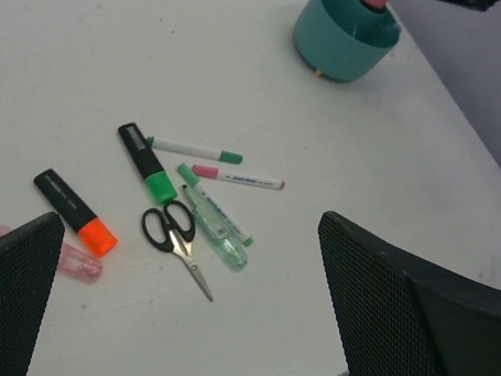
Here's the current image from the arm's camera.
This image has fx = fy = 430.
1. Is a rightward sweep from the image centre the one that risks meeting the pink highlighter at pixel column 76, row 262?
no
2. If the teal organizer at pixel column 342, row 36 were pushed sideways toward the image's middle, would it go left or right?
left
